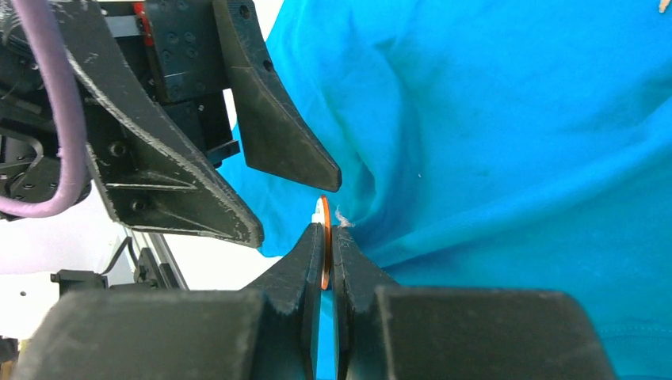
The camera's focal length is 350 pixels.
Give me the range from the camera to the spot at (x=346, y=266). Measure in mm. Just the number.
95
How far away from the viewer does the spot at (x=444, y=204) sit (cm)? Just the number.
23.1
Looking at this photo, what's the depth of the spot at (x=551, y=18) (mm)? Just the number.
198
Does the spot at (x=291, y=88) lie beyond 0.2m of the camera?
Yes.
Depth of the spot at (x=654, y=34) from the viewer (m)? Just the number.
0.166
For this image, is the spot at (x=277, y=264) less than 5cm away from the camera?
No.
